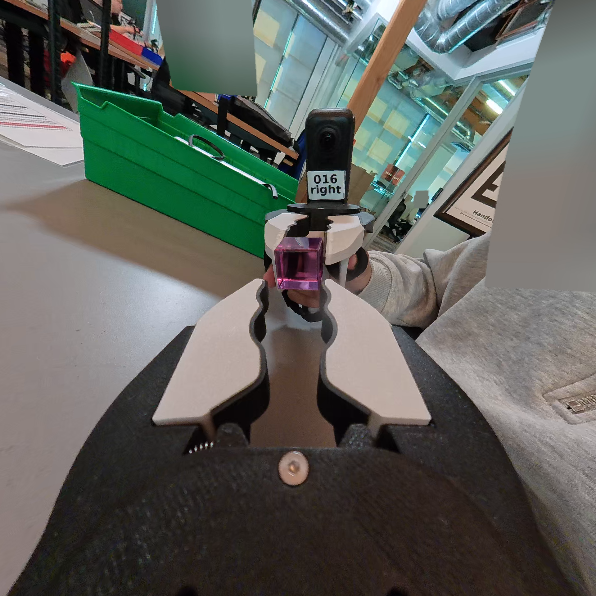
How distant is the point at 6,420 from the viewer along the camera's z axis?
4.89 inches

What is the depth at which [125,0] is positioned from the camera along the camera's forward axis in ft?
12.660

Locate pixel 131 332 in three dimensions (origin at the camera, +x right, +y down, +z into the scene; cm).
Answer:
(-12.8, 2.7, 19.2)

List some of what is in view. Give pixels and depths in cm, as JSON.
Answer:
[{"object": "paper sheet", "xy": [35, 129], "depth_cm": 36.8}, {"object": "cube", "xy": [298, 263], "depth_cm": 13.6}, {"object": "green bin", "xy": [161, 167], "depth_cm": 31.6}]

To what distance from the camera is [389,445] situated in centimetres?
6.1

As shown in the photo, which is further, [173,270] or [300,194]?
[300,194]

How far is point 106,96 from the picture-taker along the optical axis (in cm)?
32.1

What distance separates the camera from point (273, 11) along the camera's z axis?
16.194ft

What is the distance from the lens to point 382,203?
4.740 meters

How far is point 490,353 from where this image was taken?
0.733 feet

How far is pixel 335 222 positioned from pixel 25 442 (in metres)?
0.217

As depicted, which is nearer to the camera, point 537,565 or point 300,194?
point 537,565

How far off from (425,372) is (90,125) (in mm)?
418

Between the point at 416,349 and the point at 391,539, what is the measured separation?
53mm

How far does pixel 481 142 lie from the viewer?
245.7 centimetres

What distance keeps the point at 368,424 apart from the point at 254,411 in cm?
3.2

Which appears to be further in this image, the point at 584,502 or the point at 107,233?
the point at 107,233

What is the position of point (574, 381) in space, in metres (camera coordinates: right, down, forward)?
(0.184, 0.055, 0.166)
